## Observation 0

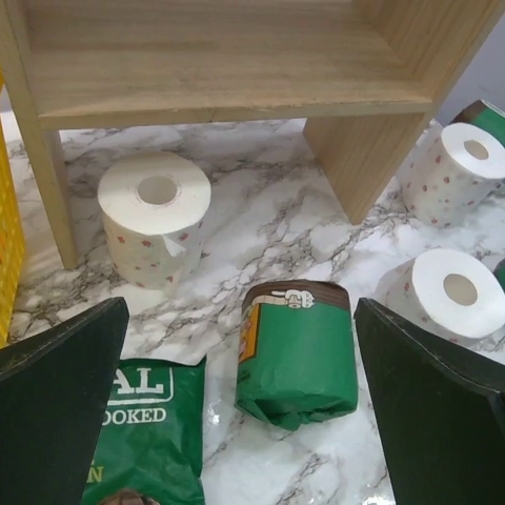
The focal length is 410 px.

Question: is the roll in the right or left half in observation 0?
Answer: right

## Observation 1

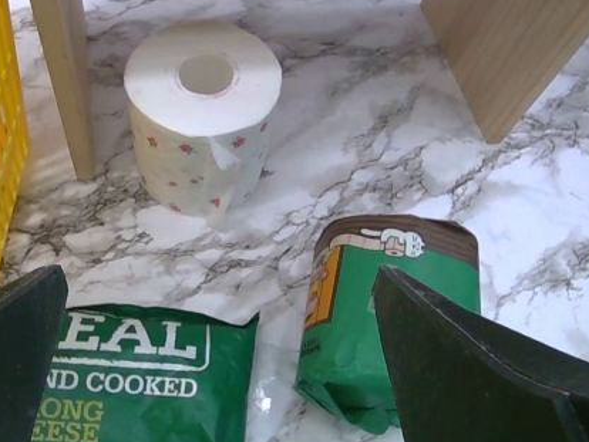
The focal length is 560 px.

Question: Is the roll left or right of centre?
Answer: left

